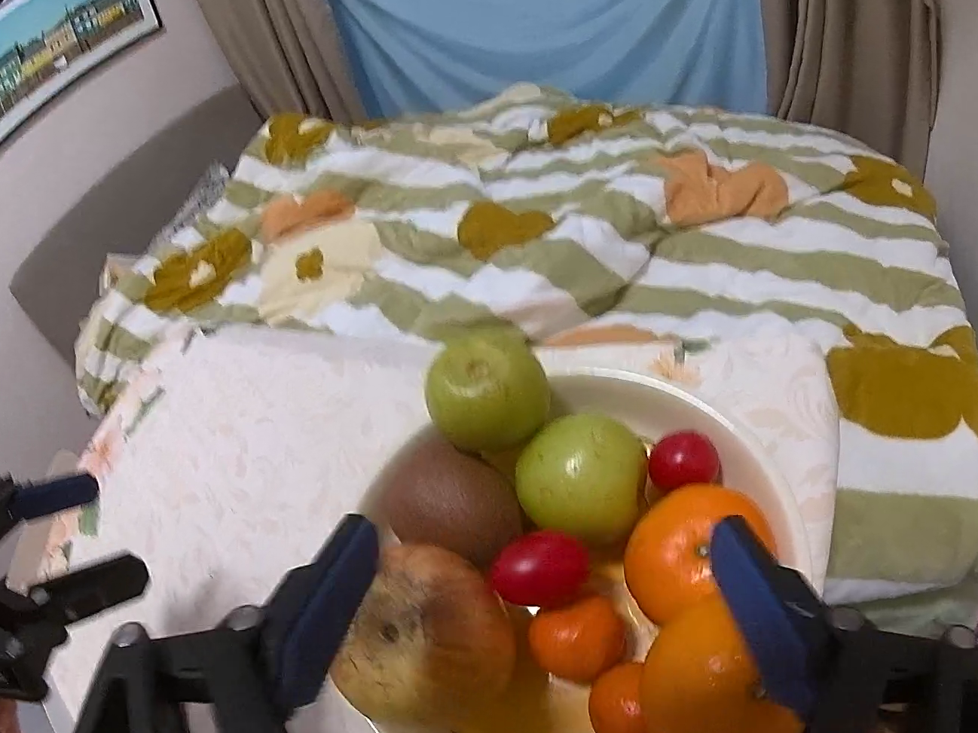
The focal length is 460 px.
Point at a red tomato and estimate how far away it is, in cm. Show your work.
Position in the image: (542, 569)
Endpoints: (490, 568), (589, 568)
Size in the image = 589 - 490 = 99 px
Physical size ~ 3.7 cm
Depth = focal length * physical size / size in the image = 460 * 3.7 / 99 = 17.2 cm
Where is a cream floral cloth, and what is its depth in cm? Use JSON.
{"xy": [245, 440], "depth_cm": 29.1}
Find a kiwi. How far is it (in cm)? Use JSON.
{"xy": [441, 497], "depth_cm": 18.4}
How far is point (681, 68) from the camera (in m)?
1.023
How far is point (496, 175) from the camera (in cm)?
86.3
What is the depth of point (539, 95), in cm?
101.4
